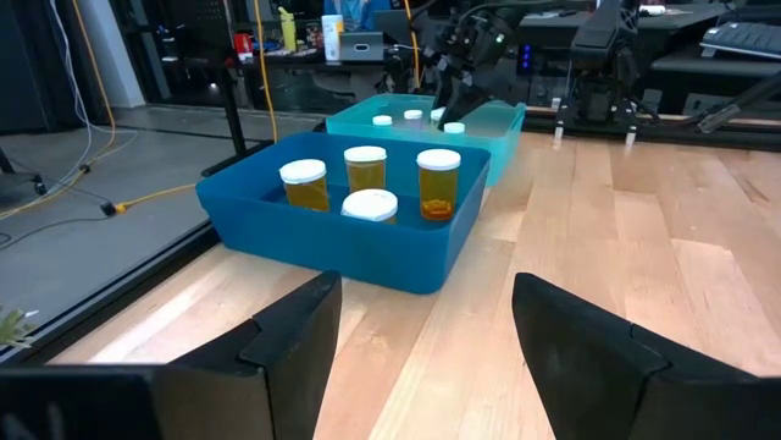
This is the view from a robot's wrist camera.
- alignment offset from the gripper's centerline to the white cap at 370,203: 3.0 cm to the left and 3.9 cm down.
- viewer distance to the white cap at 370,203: 32.6 cm.
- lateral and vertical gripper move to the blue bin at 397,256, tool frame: 0.8 cm to the left and 7.4 cm down.
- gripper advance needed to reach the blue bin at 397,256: 18.7 cm.
